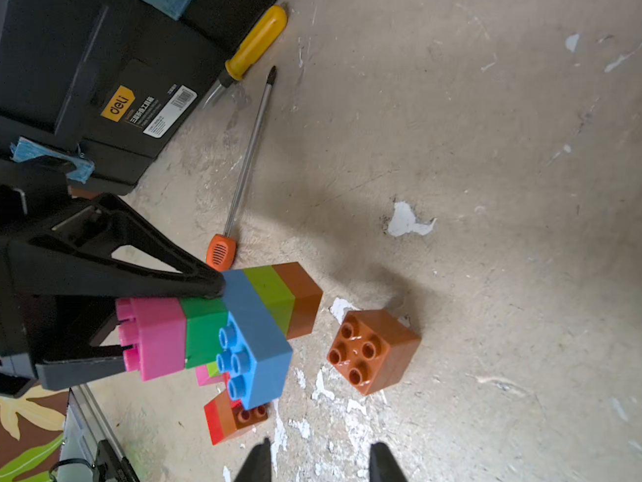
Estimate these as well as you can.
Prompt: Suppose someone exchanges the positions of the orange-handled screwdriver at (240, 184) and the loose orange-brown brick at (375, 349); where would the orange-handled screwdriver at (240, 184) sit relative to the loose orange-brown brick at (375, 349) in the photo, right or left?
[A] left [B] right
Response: [B] right

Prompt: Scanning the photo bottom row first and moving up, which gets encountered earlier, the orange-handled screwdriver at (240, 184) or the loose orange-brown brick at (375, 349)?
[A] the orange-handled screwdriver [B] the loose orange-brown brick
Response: [B] the loose orange-brown brick

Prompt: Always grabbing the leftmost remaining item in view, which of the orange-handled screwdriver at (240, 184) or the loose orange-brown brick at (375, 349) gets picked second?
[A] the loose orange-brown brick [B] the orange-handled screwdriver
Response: [A] the loose orange-brown brick

